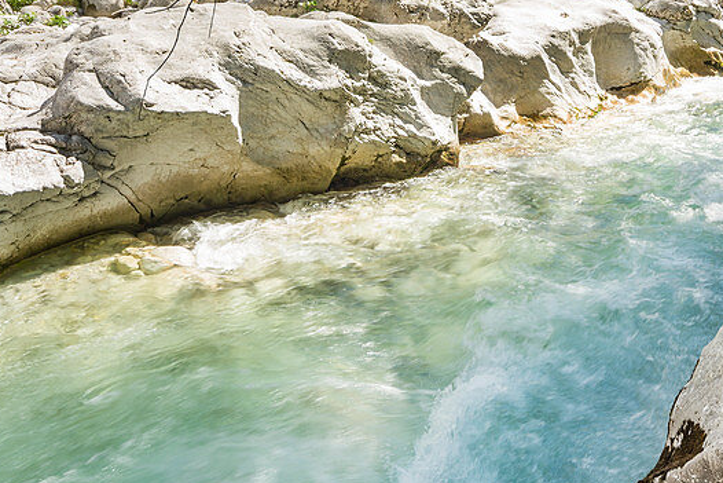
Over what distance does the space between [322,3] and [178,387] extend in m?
6.70

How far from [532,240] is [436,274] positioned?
4.19 feet

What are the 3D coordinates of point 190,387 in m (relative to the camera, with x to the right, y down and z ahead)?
(-1.24, 1.09, 4.78)

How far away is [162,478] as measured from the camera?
4.07 meters

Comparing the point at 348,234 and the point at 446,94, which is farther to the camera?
the point at 446,94

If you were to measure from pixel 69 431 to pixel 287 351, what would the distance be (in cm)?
155

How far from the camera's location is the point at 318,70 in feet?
23.6

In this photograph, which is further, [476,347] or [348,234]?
[348,234]

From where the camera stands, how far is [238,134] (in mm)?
6826

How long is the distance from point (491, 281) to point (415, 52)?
4327mm

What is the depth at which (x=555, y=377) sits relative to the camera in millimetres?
4163

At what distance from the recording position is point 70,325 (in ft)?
18.5

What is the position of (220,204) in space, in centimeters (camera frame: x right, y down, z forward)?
(-164, -54, 730)

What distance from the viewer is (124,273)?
625cm

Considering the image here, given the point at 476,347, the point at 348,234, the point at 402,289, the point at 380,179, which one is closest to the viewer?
the point at 476,347

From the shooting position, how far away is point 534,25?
953cm

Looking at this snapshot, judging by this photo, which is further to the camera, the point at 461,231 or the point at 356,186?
the point at 356,186

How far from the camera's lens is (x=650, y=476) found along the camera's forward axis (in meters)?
2.86

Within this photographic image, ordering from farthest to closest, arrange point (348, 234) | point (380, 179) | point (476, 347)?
point (380, 179) → point (348, 234) → point (476, 347)

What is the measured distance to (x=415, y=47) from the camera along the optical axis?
8.14 m

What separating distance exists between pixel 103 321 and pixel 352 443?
2.82 m

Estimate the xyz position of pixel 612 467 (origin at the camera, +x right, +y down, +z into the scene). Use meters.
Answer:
(1.65, 1.43, 3.38)

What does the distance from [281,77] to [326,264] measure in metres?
2.56
